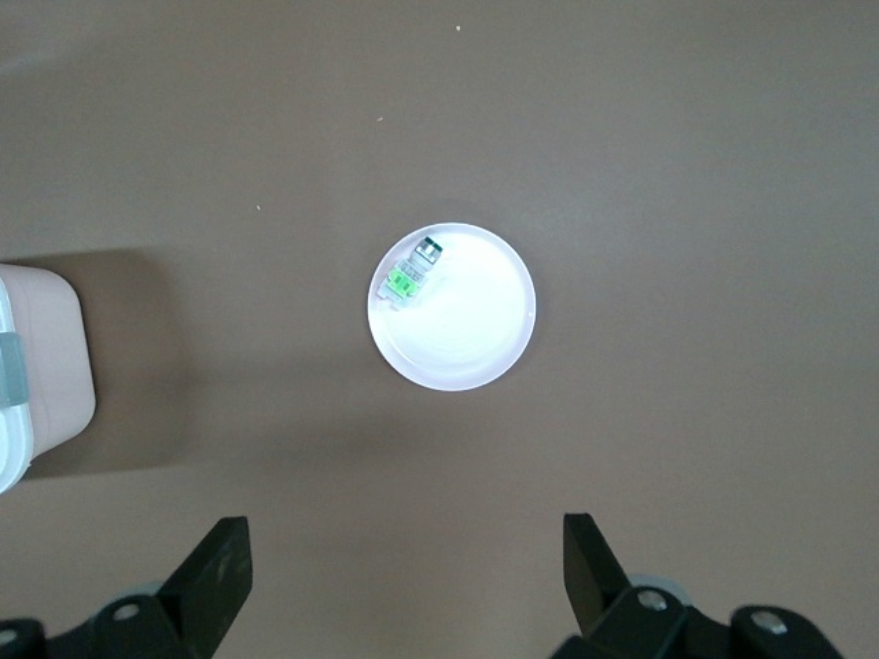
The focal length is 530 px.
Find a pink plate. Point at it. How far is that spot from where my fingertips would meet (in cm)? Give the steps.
Where the fingertips would meet: pixel (407, 525), depth ≈ 16.4 cm
Pink plate: pixel (467, 338), depth ≈ 59.9 cm
Ahead = object depth − fingertip depth = 59.9 − 16.4 = 43.5 cm
Right of the fingertips ≈ 3.9 cm
Down from the fingertips ≈ -5.2 cm
Straight-line distance = √(ahead² + right² + down²) = √(43.5² + 3.9² + (-5.2)²) = 44.0 cm
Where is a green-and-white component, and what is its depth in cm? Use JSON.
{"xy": [411, 273], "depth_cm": 56.8}
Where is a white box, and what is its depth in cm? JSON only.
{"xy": [35, 371], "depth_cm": 49.8}
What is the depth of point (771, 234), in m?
0.583
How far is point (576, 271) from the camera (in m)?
0.592
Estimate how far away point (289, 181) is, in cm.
58.9
